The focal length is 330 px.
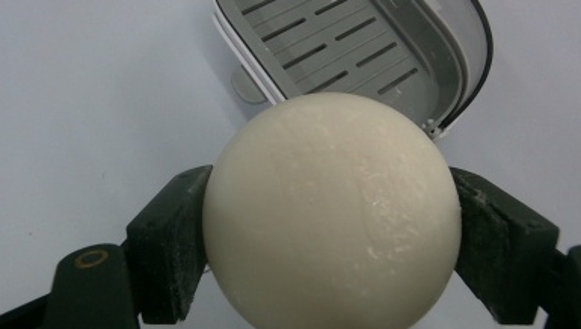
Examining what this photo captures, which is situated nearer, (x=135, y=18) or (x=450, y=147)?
(x=450, y=147)

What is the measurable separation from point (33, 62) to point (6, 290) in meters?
0.14

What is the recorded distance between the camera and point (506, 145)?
0.17 meters

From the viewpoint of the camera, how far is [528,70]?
177 mm

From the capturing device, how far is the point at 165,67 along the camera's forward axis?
198 millimetres

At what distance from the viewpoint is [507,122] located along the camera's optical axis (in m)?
0.17

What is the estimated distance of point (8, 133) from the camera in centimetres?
20.1

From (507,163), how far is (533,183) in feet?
0.05

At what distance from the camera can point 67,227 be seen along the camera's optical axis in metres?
0.19

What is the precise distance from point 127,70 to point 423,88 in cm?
16.9

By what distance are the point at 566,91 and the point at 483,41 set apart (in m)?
0.05

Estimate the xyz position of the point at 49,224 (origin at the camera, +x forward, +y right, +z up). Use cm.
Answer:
(18.9, -13.8, -3.4)

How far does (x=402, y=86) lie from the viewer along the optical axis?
0.510 feet

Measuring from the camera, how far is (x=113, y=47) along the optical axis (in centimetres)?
20.4

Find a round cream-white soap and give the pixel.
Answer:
(334, 219)

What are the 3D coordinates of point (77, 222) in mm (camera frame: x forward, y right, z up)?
(187, -121, -33)

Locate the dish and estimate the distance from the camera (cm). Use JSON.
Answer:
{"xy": [356, 41], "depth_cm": 15.9}
